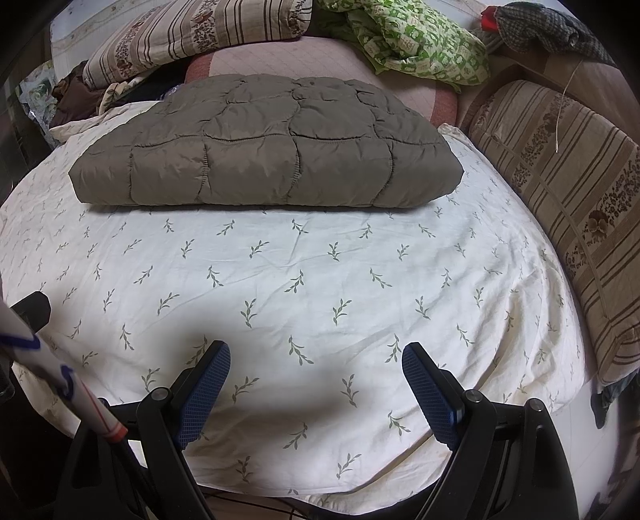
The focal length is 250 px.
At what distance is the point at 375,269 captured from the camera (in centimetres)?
24.6

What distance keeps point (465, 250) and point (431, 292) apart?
9.5cm

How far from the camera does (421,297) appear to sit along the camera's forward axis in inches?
8.96

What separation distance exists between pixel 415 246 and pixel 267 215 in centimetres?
17.8

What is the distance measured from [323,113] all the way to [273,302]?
21.8cm

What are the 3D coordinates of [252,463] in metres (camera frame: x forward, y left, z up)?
(0.135, 0.046, -0.134)

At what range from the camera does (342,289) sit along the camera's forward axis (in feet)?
0.74

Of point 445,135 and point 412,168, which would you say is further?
point 445,135

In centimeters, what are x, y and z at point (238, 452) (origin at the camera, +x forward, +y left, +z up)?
(13.7, 5.6, -12.6)

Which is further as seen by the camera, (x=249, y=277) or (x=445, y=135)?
(x=445, y=135)

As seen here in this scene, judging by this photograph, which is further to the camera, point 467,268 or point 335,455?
point 467,268

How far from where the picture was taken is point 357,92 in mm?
301

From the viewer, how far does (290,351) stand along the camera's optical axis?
0.609 feet

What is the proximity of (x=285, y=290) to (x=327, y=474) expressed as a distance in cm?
16.0

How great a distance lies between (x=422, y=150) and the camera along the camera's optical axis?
23.5 centimetres

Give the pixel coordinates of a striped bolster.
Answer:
(567, 192)

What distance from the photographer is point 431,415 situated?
74 mm

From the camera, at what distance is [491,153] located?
1.579 ft
